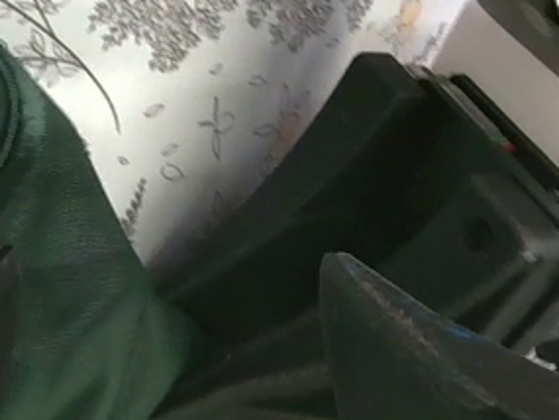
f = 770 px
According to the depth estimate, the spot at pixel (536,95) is 191 millimeters from the camera.
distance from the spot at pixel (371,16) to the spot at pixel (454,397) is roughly 180 millimeters
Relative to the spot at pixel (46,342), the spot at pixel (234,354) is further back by 42 millimeters.
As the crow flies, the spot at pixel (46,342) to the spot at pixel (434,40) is 189 millimeters.
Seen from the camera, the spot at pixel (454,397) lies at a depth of 84 millimeters.
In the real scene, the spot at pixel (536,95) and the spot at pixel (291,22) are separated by 66 millimeters, point to point.
